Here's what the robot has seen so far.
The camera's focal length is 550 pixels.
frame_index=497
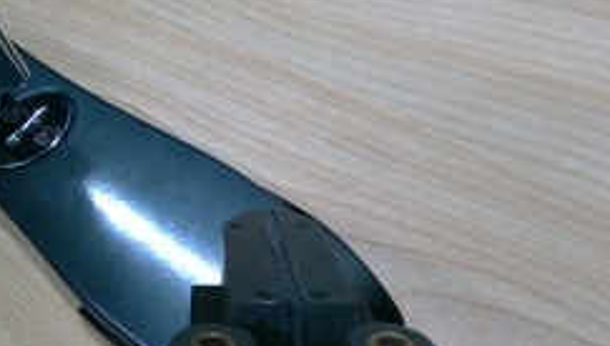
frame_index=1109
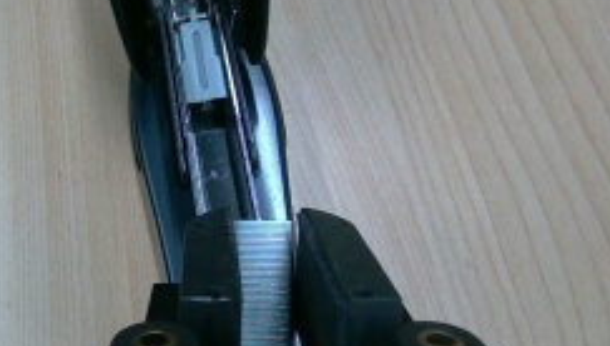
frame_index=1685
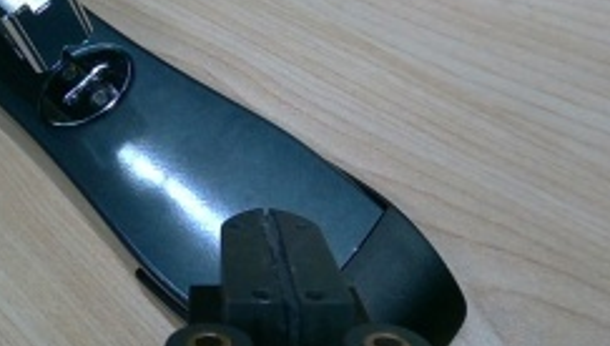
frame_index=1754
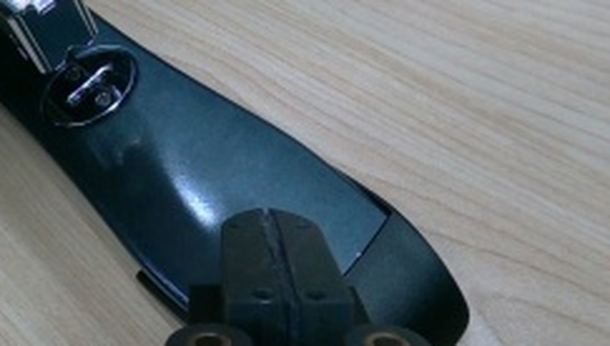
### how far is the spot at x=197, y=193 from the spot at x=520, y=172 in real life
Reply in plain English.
7.9 cm or so.

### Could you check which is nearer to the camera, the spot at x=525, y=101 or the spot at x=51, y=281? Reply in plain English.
That's the spot at x=51, y=281.

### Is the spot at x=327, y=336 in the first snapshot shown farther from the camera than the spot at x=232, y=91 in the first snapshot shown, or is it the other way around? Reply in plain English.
It would be the spot at x=232, y=91 in the first snapshot shown.

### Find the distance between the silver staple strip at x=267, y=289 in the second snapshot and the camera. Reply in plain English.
Around 10.3 cm.

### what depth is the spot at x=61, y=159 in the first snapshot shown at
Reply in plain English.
It's about 13.5 cm away.

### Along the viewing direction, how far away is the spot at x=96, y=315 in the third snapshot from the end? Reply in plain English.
16.8 cm.

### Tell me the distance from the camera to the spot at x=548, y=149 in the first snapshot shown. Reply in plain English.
It's about 14.7 cm away.

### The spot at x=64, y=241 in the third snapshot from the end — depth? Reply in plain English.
Maybe 17.8 cm.

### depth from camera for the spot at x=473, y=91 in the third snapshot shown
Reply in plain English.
It's 15.5 cm away.

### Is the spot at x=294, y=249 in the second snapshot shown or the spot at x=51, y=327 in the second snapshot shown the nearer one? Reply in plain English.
The spot at x=294, y=249 in the second snapshot shown, it seems.

